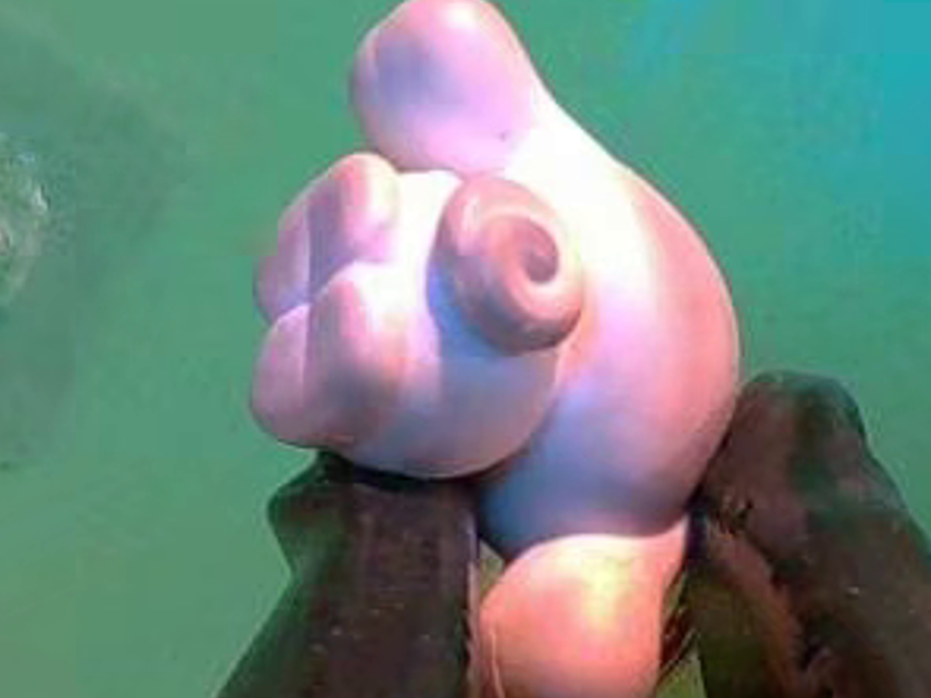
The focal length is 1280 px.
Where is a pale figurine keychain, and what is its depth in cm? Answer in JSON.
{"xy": [490, 304], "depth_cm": 8.0}
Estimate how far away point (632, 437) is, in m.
0.086
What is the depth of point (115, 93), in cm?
14.8
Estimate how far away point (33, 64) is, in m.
0.153
